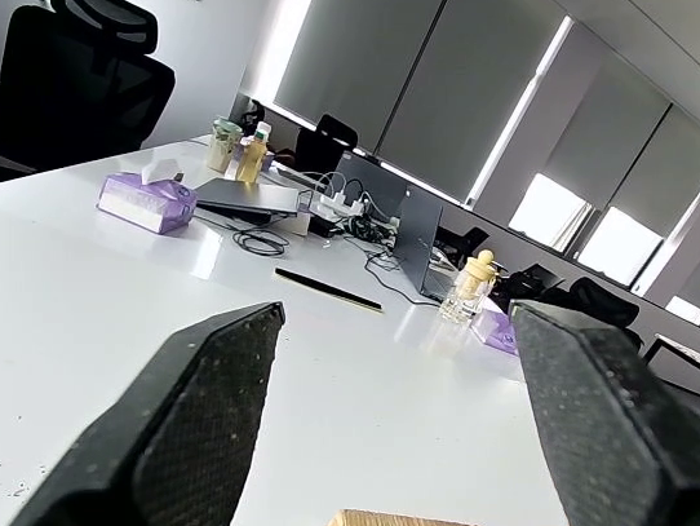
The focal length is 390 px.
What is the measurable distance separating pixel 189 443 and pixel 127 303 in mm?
445

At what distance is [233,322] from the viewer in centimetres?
7.9

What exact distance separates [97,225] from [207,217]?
9.82 inches

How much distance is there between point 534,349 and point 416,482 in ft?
1.140

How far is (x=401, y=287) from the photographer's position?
0.975 meters

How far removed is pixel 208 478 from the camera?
6.5cm

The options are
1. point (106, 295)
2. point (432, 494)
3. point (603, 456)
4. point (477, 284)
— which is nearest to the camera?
point (603, 456)

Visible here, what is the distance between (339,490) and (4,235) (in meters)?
0.452

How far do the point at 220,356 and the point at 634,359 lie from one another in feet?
0.231

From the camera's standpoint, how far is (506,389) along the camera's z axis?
26.58 inches

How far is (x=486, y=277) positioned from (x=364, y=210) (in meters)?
0.785

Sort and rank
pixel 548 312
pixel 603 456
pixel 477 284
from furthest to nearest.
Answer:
pixel 477 284 → pixel 548 312 → pixel 603 456

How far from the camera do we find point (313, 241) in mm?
1019

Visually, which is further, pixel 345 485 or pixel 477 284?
pixel 477 284

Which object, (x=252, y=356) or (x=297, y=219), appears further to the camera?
(x=297, y=219)

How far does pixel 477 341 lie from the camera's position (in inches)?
33.36

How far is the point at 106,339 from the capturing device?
38.2 centimetres

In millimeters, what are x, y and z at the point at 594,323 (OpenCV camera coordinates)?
(46, 11, 69)

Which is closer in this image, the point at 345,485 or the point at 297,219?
the point at 345,485

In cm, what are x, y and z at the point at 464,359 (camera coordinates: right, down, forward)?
(21.7, 18.4, 71.6)

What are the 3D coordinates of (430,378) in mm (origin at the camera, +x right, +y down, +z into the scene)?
(125, 178, 586)

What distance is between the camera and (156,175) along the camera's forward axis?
668mm

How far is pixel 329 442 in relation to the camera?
0.371 m
